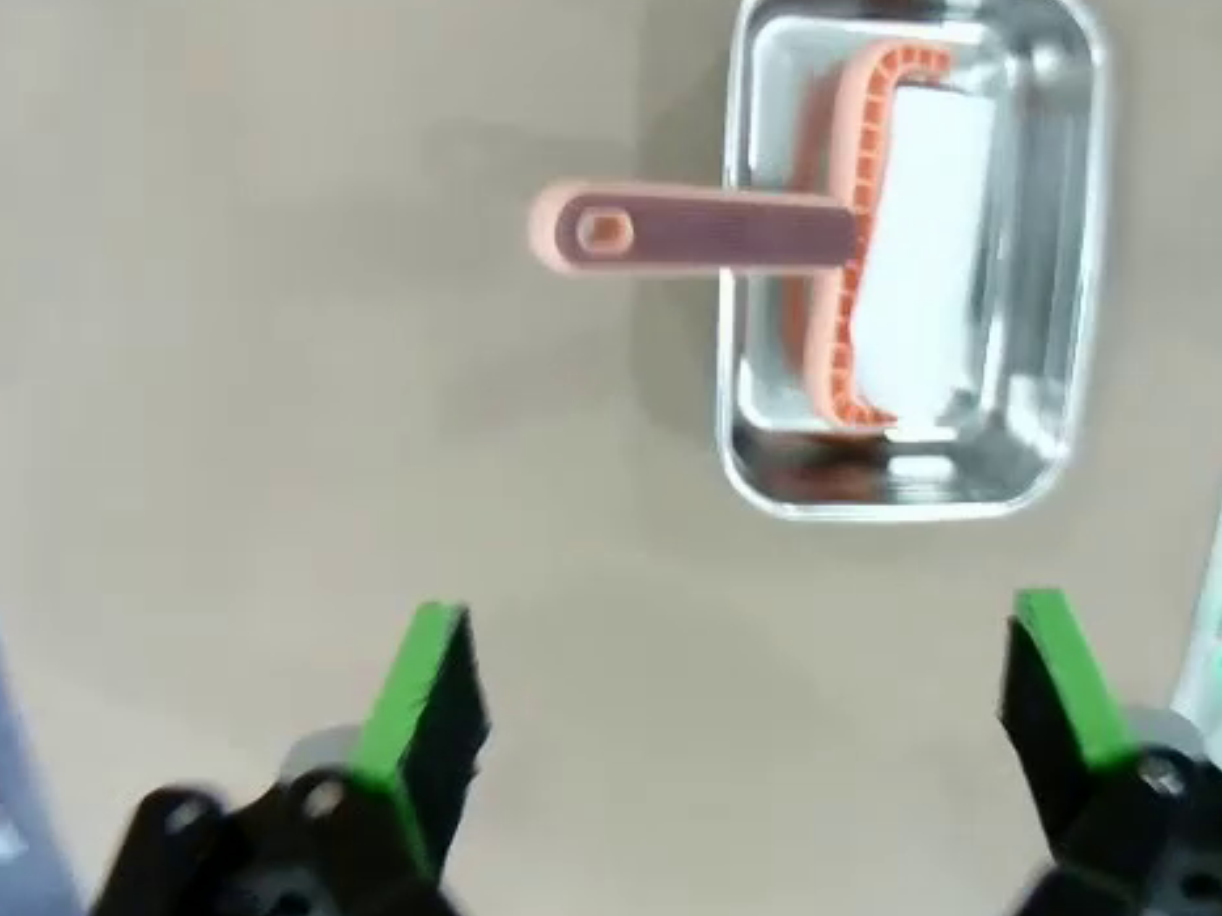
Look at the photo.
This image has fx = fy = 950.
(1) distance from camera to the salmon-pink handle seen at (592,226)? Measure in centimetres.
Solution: About 24.3 cm from the camera.
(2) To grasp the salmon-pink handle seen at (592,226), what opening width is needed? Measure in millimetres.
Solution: Somewhere near 23 mm.
